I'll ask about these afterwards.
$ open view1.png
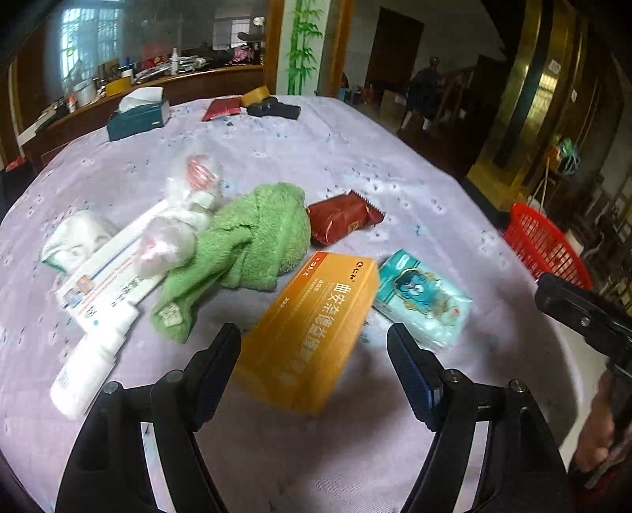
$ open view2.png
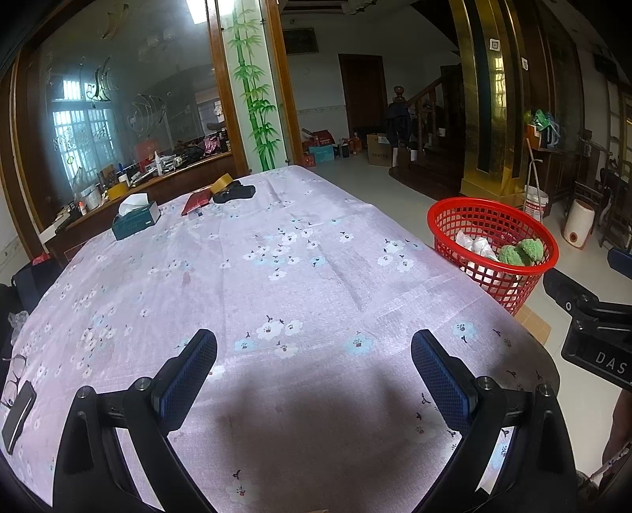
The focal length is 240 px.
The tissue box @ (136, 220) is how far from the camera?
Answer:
53.8 centimetres.
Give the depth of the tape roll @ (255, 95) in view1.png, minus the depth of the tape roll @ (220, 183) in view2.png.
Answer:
-17.6 centimetres.
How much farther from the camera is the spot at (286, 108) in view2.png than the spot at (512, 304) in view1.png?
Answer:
68.5 centimetres.
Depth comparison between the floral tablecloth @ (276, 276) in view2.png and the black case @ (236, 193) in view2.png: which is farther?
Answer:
The black case.
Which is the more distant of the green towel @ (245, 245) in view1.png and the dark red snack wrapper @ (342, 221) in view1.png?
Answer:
The dark red snack wrapper.
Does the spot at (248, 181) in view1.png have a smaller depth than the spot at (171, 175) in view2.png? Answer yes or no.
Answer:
Yes.
